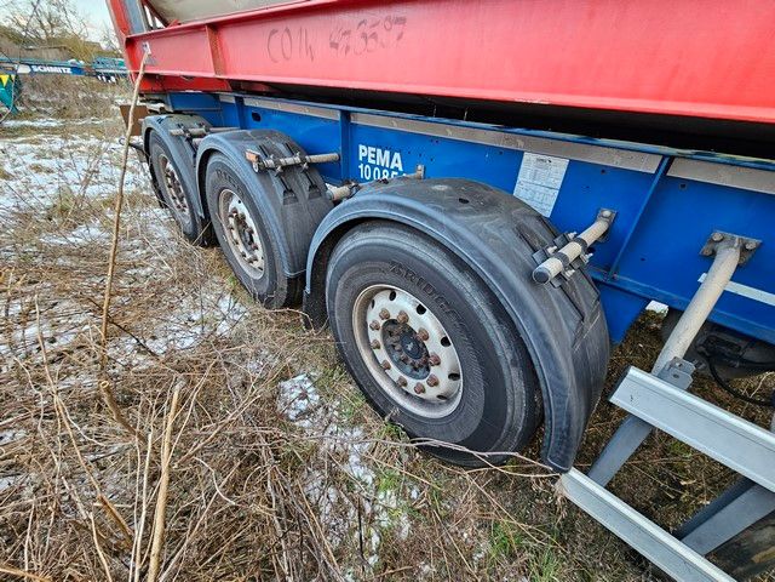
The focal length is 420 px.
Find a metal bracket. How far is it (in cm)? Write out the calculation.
Location: (286, 161)
Edge pixels: (247, 160), (338, 159)
Apparent size = sqrt((338 - 247)^2 + (160 - 159)^2) = 91 px
Physical size ≈ 44.5 cm
Depth = focal length * physical size / apparent size = 420 * 44.5 / 91 = 205.4 cm
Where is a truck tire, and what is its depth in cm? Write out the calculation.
Location: (430, 344)
Edge pixels: (345, 235), (512, 451)
Apparent size = sqrt((512 - 345)^2 + (451 - 235)^2) = 273 px
Physical size ≈ 99.2 cm
Depth = focal length * physical size / apparent size = 420 * 99.2 / 273 = 152.6 cm
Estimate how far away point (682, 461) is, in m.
1.805
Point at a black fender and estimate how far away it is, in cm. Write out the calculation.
Location: (507, 278)
Edge pixels: (372, 183), (602, 380)
Apparent size = sqrt((602 - 372)^2 + (380 - 183)^2) = 303 px
Physical size ≈ 93.1 cm
Depth = focal length * physical size / apparent size = 420 * 93.1 / 303 = 129.0 cm
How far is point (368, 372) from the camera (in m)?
1.851
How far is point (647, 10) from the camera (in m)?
0.953
